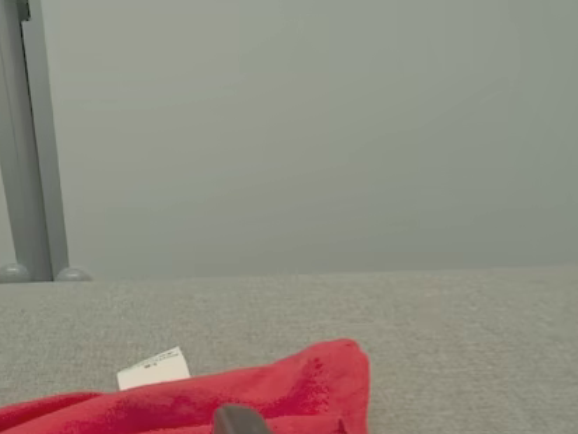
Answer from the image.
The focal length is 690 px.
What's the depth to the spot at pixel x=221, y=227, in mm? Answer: about 683mm
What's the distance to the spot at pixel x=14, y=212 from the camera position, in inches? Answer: about 26.1in
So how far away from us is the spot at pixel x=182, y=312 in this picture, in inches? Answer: about 13.0in
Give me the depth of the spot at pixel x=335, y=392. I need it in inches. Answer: about 9.1in
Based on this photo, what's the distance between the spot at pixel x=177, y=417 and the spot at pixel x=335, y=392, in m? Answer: about 0.054m
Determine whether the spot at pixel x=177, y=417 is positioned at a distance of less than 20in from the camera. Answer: yes
